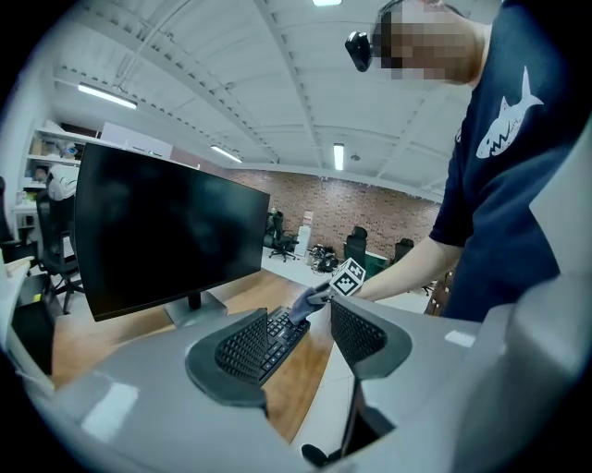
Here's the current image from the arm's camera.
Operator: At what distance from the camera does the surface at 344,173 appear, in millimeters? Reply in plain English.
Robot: The range from the camera to the surface at 344,173 is 3826 millimeters.
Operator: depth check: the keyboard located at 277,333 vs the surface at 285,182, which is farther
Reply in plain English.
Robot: Between the keyboard located at 277,333 and the surface at 285,182, the greater distance from the camera belongs to the surface at 285,182.
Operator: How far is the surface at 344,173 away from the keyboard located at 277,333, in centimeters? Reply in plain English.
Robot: In the real scene, the surface at 344,173 and the keyboard located at 277,333 are separated by 427.8 centimeters, point to point.
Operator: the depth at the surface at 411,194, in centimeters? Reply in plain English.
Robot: Measured from the camera, the surface at 411,194 is 332.3 centimeters away.
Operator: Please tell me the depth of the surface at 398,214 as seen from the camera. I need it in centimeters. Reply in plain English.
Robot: The camera is separated from the surface at 398,214 by 352.6 centimeters.
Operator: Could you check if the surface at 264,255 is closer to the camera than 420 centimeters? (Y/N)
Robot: Y
